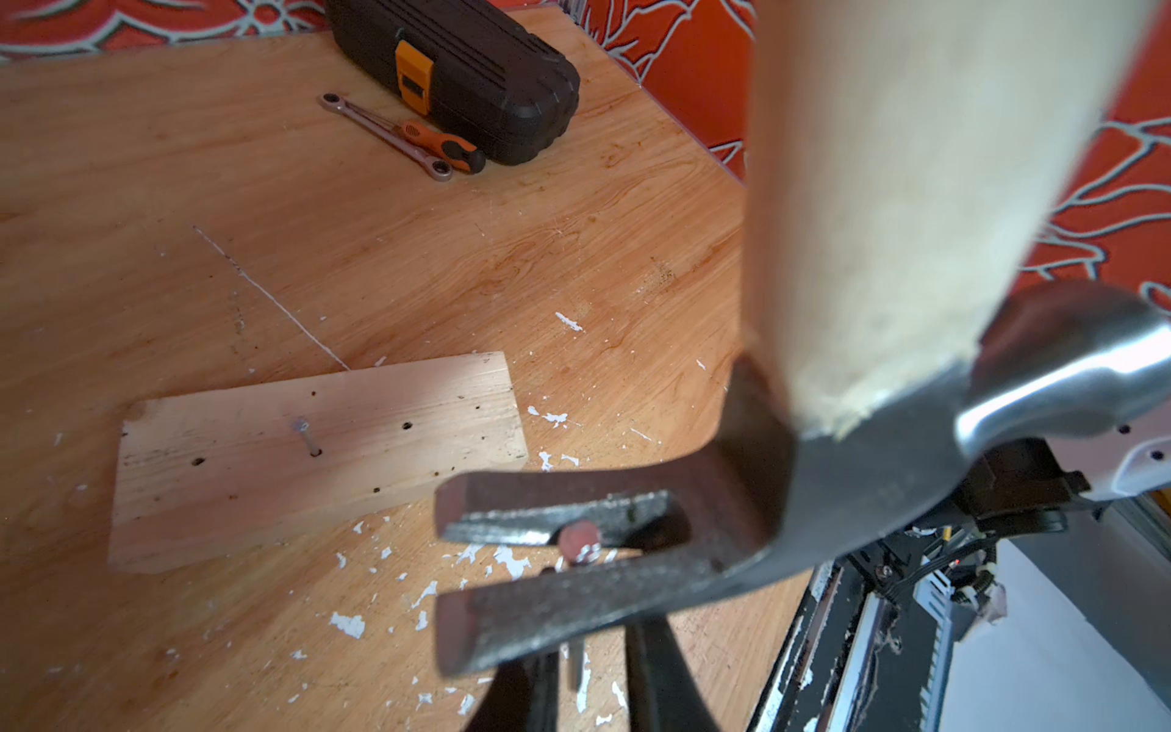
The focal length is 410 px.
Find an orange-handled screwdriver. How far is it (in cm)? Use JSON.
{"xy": [453, 148], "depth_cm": 41.2}
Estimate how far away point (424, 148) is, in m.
0.420
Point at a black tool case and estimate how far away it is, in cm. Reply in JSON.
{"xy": [473, 72], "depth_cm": 40.3}
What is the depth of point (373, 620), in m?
0.241
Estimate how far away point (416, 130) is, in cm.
41.6
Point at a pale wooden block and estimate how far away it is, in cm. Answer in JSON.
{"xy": [221, 486], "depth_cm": 21.4}
